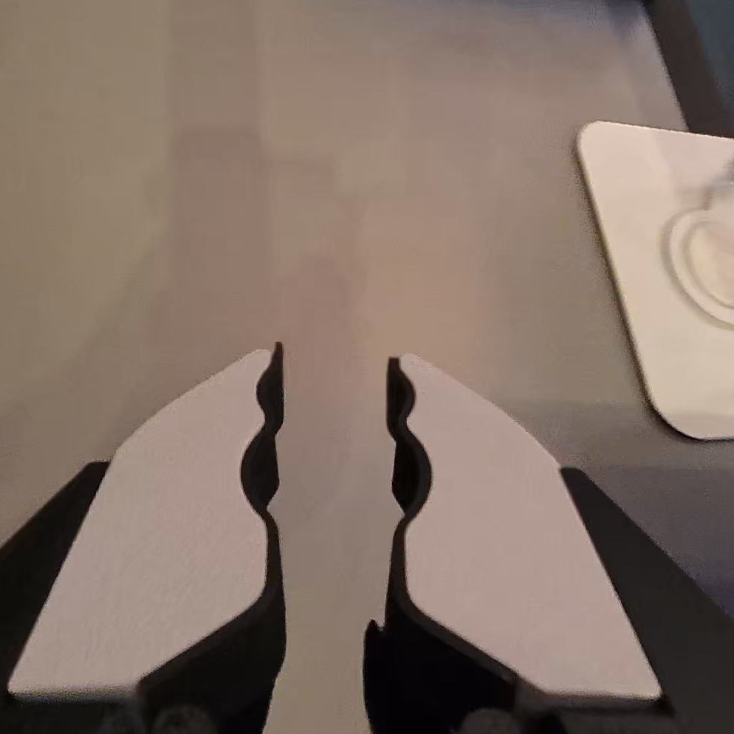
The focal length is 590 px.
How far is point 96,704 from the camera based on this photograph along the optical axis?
0.189 ft

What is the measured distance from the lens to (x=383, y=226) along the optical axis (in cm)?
34.6

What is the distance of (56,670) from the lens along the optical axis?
60mm

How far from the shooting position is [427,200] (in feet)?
1.191

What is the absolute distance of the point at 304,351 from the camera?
300 millimetres

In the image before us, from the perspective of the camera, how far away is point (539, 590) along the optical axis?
7.4cm

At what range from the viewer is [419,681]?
7.2cm
